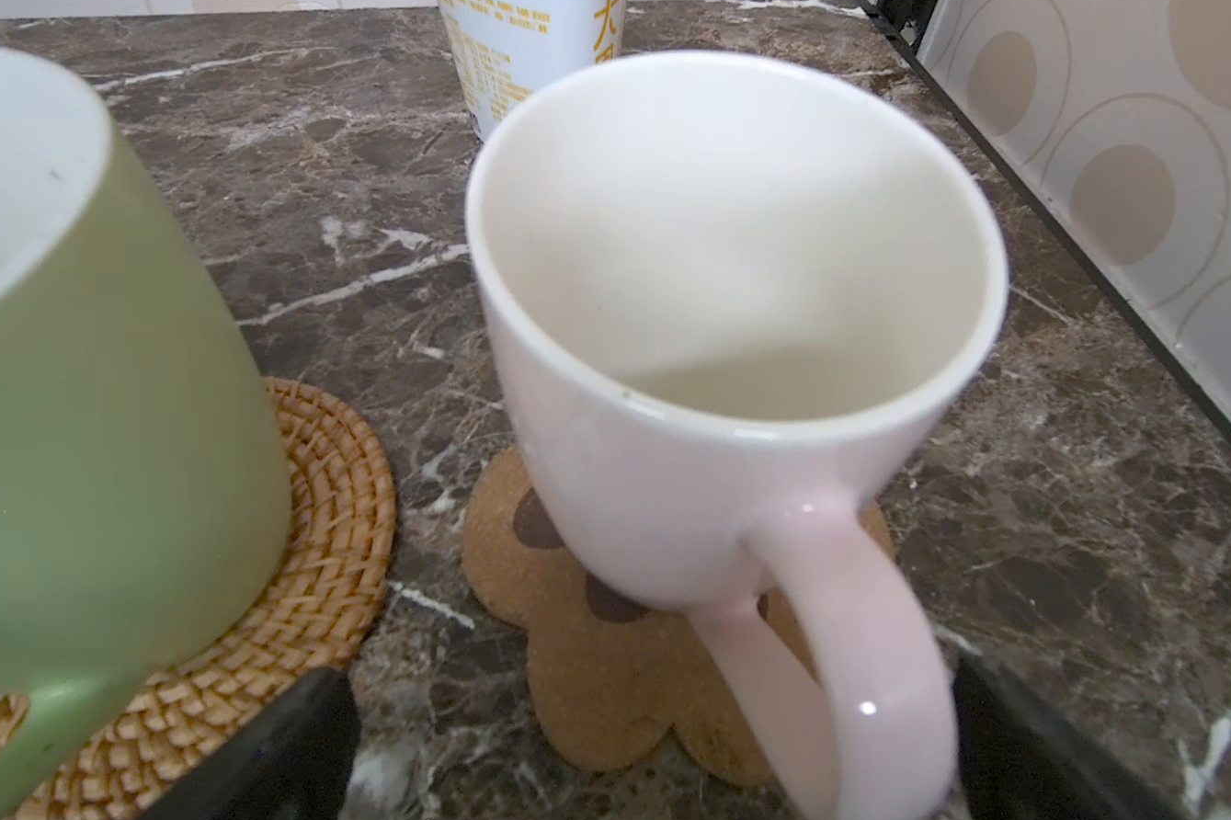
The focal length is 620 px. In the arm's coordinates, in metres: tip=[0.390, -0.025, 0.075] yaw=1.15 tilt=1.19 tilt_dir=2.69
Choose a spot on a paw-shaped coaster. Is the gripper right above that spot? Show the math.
Paw-shaped coaster: pixel (611, 692)
Where the gripper would land: (637, 773)
Offset right in the picture: about -0.007 m
Offset up in the picture: about 0.015 m
Picture right, in the arm's axes = (cos(yaw), sin(yaw)) = (cos(1.15), sin(1.15)) = (0.408, 0.913)
Picture up, in the arm's axes = (-sin(yaw), cos(yaw)) = (-0.913, 0.408)
Move = offset right * picture right + offset up * picture up = -0.007 * (0.408, 0.913) + 0.015 * (-0.913, 0.408) = (-0.017, 0.000) m
Goal = tip + move = (0.390, -0.025) + (-0.017, 0.000) = (0.373, -0.025) m
Distance to move = sqrt((-0.017)^2 + 0.000^2) = 0.017 m
Lined up (within 0.02 m)? 0.017 < 0.02, so yes
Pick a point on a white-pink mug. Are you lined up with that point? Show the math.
White-pink mug: pixel (632, 483)
Where the gripper would land: (637, 773)
Offset right in the picture: about -0.005 m
Offset up in the picture: about 0.018 m
Picture right, in the arm's axes = (cos(yaw), sin(yaw)) = (cos(1.15), sin(1.15)) = (0.408, 0.913)
Picture up, in the arm's axes = (-sin(yaw), cos(yaw)) = (-0.913, 0.408)
Move = offset right * picture right + offset up * picture up = -0.005 * (0.408, 0.913) + 0.018 * (-0.913, 0.408) = (-0.018, 0.003) m
Goal = tip + move = (0.390, -0.025) + (-0.018, 0.003) = (0.372, -0.022) m
Distance to move = sqrt((-0.018)^2 + 0.003^2) = 0.018 m
Lined up (within 0.02 m)? 0.018 < 0.02, so yes
